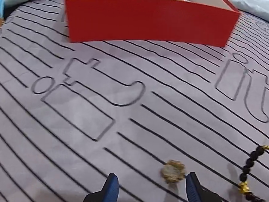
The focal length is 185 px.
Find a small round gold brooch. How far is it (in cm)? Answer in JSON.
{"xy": [173, 171], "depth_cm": 14.6}
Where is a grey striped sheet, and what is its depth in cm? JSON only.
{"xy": [90, 120], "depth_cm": 16.2}
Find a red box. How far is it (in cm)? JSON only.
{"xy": [147, 14], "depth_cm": 19.2}
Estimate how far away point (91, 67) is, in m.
0.192
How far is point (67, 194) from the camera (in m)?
0.129
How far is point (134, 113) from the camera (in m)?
0.172
